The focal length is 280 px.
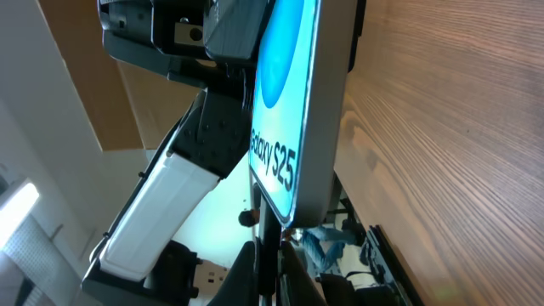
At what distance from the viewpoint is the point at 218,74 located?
236mm

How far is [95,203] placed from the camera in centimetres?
279.6

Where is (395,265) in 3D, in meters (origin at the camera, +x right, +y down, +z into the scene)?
(0.219, 0.197, 0.475)

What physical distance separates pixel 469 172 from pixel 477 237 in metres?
0.075

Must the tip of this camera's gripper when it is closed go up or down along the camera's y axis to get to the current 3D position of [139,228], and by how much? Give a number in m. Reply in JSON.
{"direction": "down", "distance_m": 0.042}

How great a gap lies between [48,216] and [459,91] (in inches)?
119.14

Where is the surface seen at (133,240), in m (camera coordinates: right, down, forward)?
(-0.142, 0.092, 0.286)

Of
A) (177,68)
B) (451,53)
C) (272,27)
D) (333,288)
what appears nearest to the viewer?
(272,27)

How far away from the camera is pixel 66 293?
94.22 inches

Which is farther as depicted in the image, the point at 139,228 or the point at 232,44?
the point at 139,228

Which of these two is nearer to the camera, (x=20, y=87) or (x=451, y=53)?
(x=451, y=53)

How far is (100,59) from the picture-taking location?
2.466 ft

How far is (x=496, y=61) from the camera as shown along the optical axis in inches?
10.75

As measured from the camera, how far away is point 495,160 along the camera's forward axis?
0.281 metres

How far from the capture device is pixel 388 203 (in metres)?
0.508

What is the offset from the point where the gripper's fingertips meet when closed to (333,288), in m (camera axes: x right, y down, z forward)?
(0.102, 0.180, 0.337)

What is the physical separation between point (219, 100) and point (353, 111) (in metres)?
0.491

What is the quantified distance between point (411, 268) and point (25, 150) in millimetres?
2904

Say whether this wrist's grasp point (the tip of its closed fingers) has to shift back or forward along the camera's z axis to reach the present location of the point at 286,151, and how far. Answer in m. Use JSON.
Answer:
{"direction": "back", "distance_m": 0.032}

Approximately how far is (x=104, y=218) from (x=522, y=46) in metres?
3.443

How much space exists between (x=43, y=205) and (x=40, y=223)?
0.155 metres

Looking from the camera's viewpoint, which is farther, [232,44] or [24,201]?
[24,201]

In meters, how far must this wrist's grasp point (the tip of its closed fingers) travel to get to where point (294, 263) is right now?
0.022

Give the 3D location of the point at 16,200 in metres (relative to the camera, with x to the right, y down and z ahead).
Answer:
(-1.608, 0.305, 1.737)

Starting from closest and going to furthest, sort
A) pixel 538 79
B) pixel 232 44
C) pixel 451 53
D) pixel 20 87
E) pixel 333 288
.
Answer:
pixel 232 44
pixel 538 79
pixel 451 53
pixel 333 288
pixel 20 87

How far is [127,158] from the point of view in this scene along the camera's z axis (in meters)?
2.734

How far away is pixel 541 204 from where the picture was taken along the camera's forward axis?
24.1 centimetres
